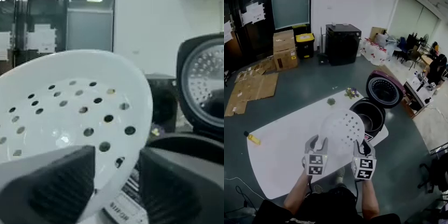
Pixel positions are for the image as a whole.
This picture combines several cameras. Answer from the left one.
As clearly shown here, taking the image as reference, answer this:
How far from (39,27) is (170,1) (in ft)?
8.14

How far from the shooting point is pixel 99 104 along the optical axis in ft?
0.52

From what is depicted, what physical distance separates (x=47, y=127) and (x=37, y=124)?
1.2cm

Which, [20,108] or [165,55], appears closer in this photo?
[20,108]

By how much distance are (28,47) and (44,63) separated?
3037 millimetres

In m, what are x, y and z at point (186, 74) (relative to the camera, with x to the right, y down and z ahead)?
(0.212, -0.098, 0.420)

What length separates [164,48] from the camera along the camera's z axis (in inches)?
104.00

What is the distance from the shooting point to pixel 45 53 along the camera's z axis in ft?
8.84

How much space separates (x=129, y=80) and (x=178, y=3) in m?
3.17

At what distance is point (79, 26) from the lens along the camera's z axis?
2.62m

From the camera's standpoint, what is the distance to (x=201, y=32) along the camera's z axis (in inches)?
103.59

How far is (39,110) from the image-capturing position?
0.17 m

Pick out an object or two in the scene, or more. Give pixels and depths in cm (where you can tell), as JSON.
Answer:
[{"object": "cooker", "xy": [198, 154]}, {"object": "tray", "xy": [57, 105], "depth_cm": 17.2}]

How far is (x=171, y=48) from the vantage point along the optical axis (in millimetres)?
2658

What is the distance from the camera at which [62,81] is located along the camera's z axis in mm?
184

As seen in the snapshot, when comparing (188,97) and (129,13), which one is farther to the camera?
(129,13)

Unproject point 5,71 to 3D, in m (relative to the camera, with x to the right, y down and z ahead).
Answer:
(-2.026, -0.671, 2.702)

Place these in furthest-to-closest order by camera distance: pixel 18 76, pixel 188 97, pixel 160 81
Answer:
pixel 160 81
pixel 188 97
pixel 18 76
